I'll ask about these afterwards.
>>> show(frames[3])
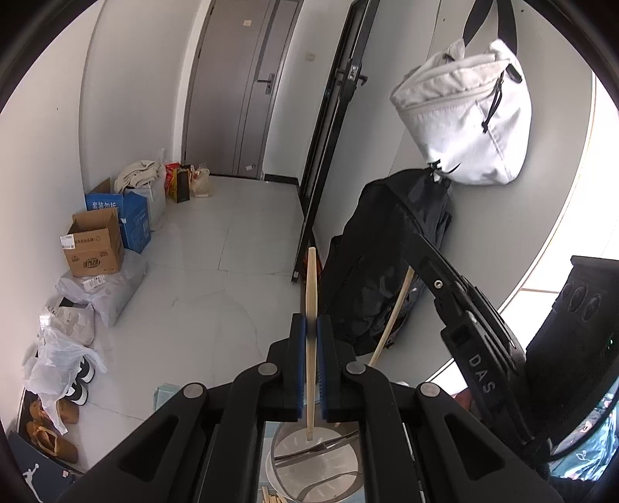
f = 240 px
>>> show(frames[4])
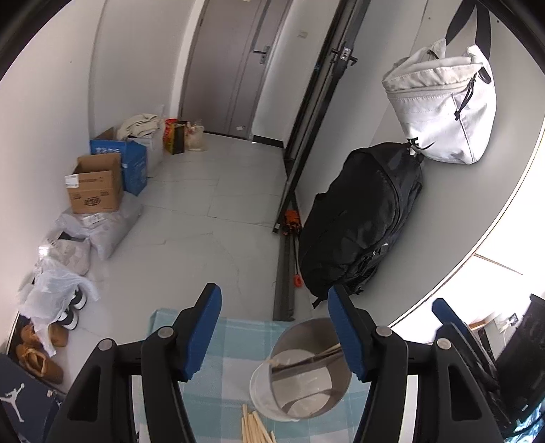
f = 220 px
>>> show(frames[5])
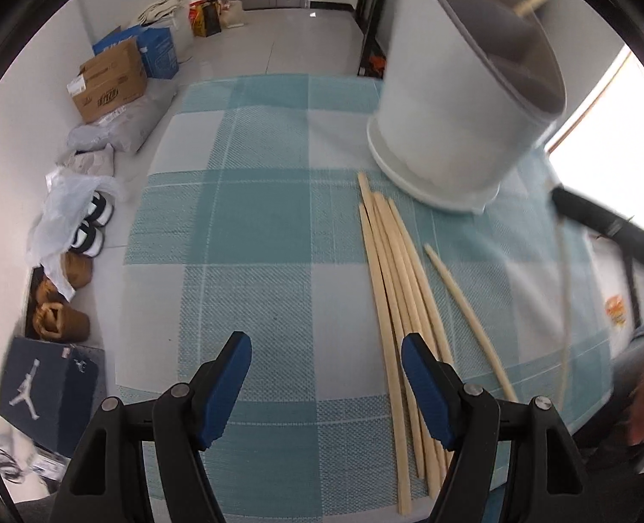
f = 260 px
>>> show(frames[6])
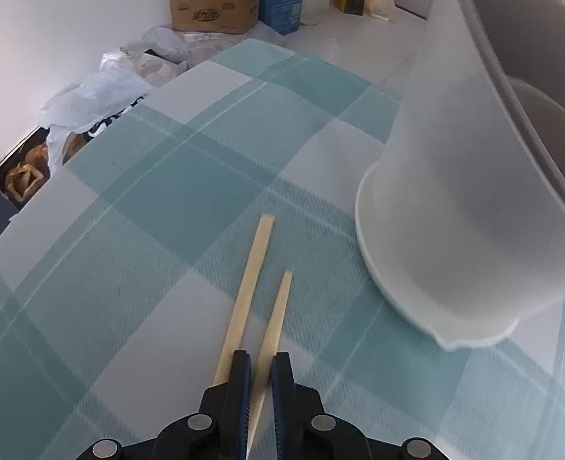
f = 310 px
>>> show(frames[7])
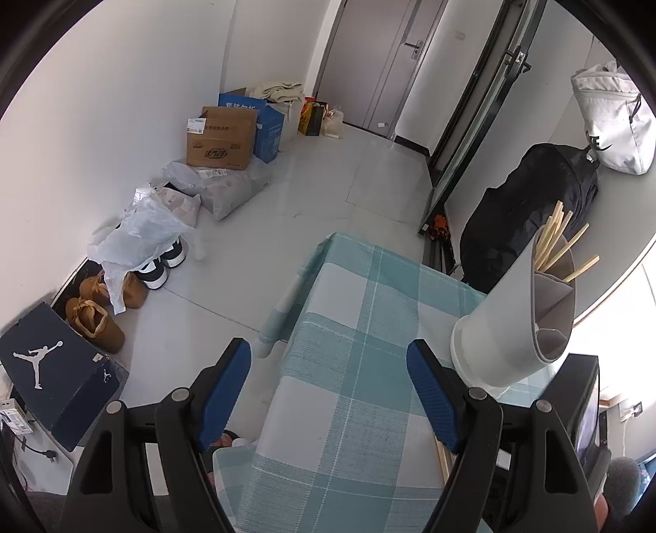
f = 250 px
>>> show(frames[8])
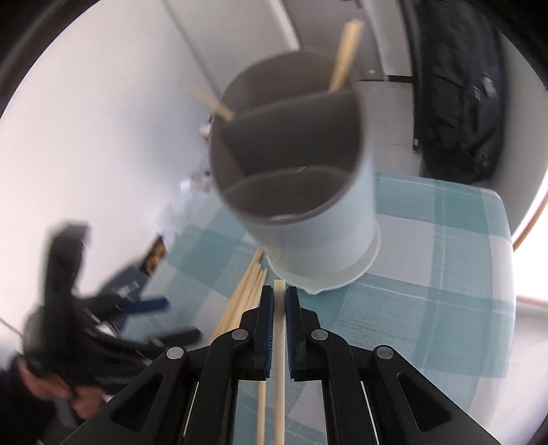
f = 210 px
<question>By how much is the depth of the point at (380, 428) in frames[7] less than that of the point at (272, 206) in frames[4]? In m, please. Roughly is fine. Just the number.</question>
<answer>1.2</answer>
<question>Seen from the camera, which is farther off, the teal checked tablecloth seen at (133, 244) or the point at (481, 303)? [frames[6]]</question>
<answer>teal checked tablecloth seen at (133, 244)</answer>
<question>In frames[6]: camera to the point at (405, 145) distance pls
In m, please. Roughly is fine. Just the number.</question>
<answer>0.1</answer>
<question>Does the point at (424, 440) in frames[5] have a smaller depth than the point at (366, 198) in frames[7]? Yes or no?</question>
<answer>yes</answer>
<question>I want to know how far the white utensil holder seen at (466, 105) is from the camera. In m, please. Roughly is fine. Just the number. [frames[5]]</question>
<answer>0.1</answer>
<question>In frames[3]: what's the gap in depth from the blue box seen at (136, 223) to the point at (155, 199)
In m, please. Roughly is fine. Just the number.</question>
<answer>0.2</answer>
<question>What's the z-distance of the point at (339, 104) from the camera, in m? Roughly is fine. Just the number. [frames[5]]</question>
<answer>0.2</answer>
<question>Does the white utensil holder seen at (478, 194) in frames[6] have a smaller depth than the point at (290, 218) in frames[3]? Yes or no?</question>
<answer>yes</answer>
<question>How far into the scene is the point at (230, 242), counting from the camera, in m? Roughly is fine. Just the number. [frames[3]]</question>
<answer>1.3</answer>
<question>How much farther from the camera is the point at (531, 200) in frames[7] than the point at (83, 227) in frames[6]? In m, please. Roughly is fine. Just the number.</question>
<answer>0.3</answer>
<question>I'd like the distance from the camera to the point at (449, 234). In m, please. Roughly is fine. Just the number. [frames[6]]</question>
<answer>0.1</answer>
